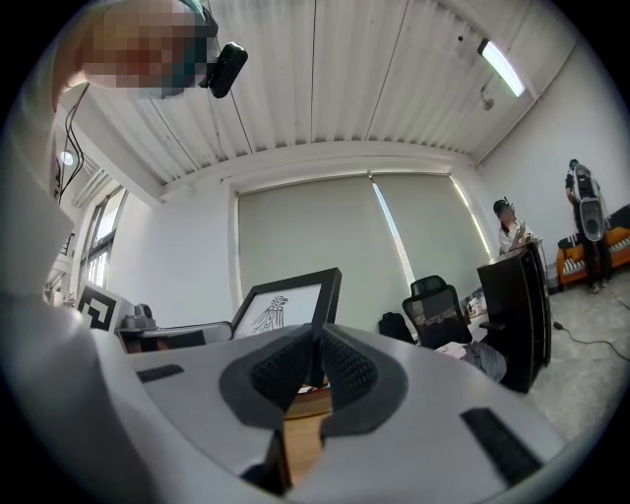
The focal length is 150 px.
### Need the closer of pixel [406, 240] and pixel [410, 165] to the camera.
pixel [406, 240]

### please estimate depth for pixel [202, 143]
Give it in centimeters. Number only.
118

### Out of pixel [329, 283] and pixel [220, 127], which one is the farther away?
pixel [220, 127]

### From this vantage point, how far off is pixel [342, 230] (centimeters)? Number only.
163

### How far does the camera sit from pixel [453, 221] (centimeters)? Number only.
175

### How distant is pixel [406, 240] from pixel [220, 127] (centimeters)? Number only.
240

